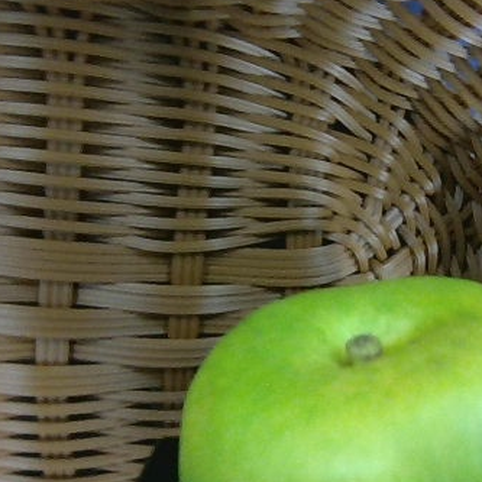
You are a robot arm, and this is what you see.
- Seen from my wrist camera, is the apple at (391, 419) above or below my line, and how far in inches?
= up 1.0
